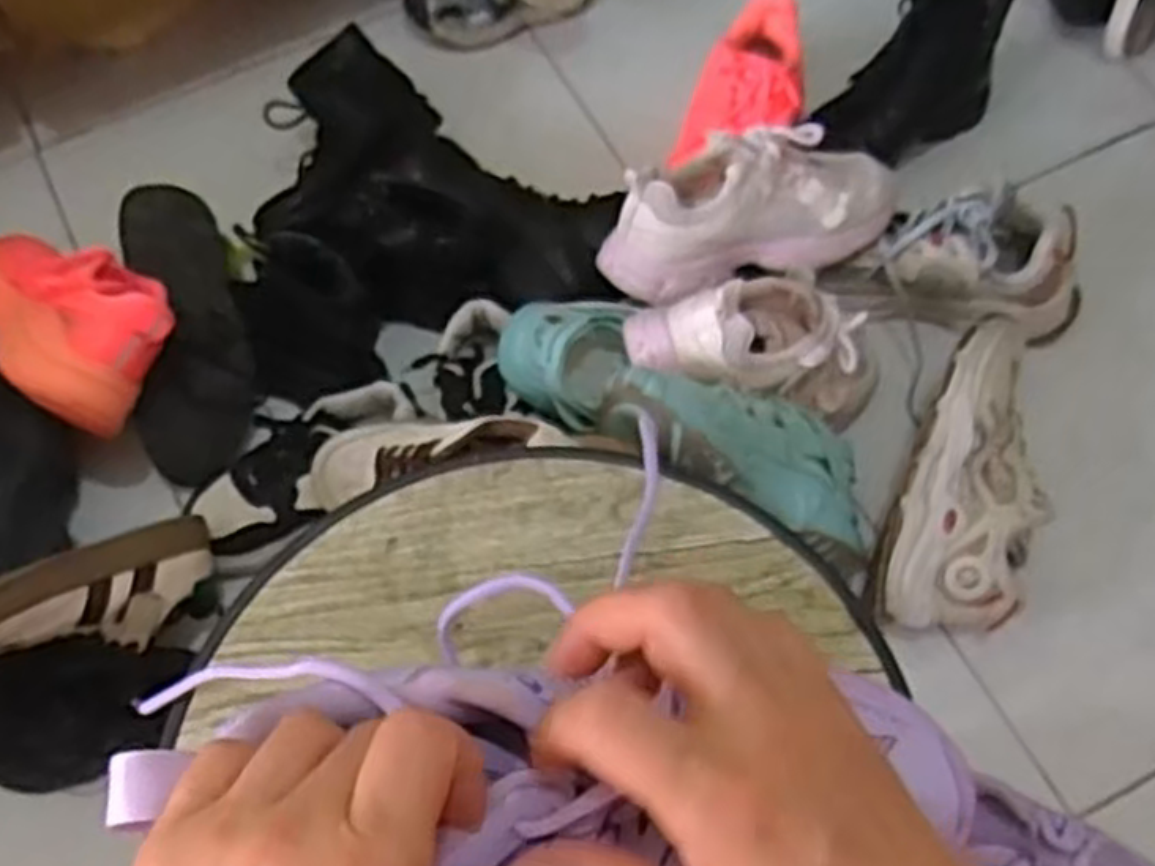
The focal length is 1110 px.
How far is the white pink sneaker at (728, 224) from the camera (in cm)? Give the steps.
Opposite edges: (598, 251), (896, 184)
Actual span across the line of sight: about 24.1 cm
Span in pixels = sqrt((896 - 598)^2 + (251 - 184)^2) = 305 px
Depth = focal length * actual span / span in pixels = 1110 * 24.1 / 305 = 87.7 cm
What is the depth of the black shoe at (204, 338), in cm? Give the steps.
Opposite edges: (176, 185), (197, 489)
Actual span across the line of sight: about 25.3 cm
Span in pixels = sqrt((197 - 176)^2 + (489 - 185)^2) = 305 px
Depth = focal length * actual span / span in pixels = 1110 * 25.3 / 305 = 92.1 cm
